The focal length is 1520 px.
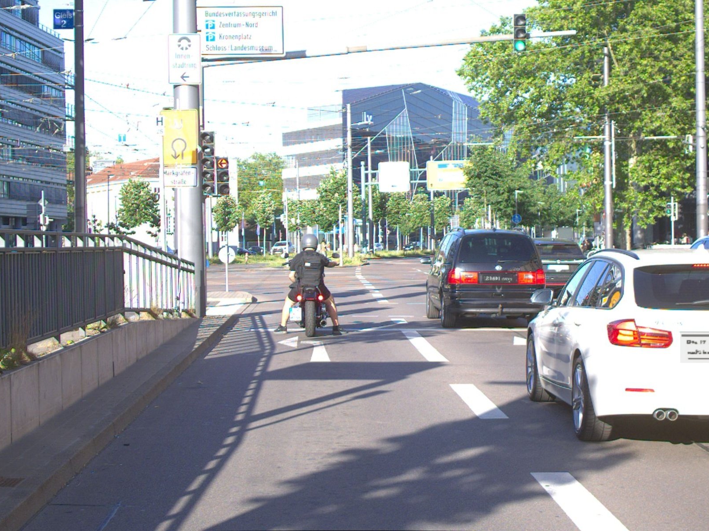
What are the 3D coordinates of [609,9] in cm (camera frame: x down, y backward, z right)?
(-1307, -7820, 1309)

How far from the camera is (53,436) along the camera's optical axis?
35.6 feet

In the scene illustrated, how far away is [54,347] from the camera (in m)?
12.8

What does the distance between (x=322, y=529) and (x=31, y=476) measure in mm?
1950

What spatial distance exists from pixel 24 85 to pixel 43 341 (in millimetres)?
28602

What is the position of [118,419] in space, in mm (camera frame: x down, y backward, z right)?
(1209, -11967, -1860)

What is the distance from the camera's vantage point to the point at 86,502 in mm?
8872

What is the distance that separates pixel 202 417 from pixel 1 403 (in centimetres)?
384

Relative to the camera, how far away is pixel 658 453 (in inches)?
433

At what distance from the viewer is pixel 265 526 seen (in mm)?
8124

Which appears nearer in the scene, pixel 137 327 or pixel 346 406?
pixel 346 406

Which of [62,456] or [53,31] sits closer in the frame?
[62,456]

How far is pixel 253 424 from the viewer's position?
42.3 feet

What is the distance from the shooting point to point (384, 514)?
28.0ft

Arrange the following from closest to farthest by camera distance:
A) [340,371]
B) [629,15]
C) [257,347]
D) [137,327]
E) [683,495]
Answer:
[683,495] < [137,327] < [340,371] < [257,347] < [629,15]

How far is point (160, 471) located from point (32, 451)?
2.85 ft

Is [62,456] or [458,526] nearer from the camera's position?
[458,526]

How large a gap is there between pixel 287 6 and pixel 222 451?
73.7ft

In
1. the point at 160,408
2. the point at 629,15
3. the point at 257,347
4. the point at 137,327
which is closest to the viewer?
the point at 160,408

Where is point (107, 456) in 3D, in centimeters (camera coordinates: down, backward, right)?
(133, -1058, -172)

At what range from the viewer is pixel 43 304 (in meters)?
11.6

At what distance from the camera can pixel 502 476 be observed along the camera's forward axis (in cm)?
1010

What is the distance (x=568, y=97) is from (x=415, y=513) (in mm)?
72829
